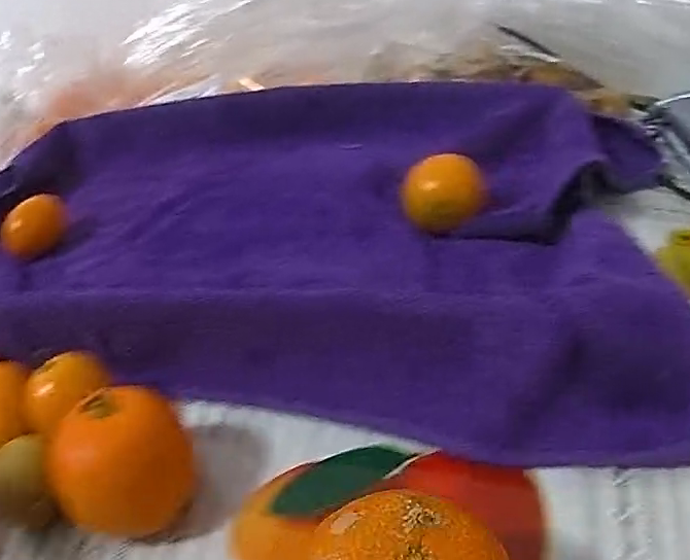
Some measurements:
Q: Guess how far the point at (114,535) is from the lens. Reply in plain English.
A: From the lens, the point at (114,535) is about 15.3 centimetres away.
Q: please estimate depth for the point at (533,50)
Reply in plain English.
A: The range from the camera to the point at (533,50) is 35.9 centimetres.
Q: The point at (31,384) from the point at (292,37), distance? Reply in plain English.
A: A string stretched from the point at (31,384) to the point at (292,37) would measure 28.9 centimetres.
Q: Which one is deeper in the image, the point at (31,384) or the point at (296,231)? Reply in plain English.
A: In this photo, of the point at (296,231) and the point at (31,384), the more distant one is the point at (296,231).
